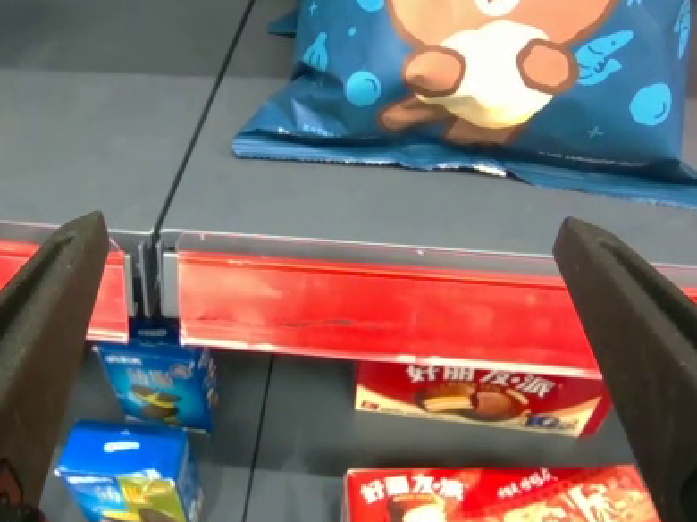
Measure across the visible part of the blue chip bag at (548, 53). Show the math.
Actual size: about 17.2 cm
Edge pixels: (296, 24), (685, 69)
Apparent size = sqrt((685 - 296)^2 + (69 - 24)^2) = 392 px
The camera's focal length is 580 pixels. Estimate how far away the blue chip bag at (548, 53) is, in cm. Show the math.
Depth = focal length * actual size / apparent size = 580 * 17.2 / 392 = 25.4 cm
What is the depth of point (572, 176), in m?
0.279
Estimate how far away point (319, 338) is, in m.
0.253
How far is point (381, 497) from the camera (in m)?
0.487
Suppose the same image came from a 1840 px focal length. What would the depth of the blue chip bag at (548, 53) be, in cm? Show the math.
Depth = focal length * actual size / apparent size = 1840 * 17.2 / 392 = 80.7 cm
